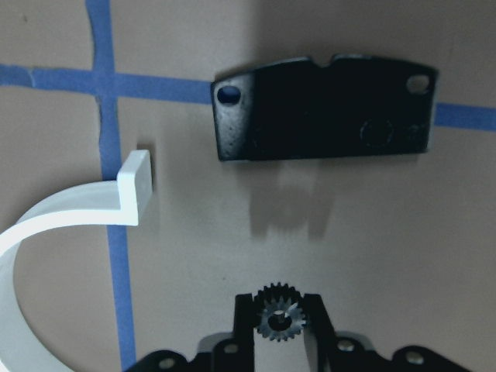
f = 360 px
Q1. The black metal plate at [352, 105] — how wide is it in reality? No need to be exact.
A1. 0.04 metres

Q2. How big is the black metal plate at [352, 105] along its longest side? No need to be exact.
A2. 0.09 metres

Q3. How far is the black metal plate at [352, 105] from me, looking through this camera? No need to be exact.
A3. 0.14 metres

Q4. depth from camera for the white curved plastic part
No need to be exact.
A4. 0.15 metres

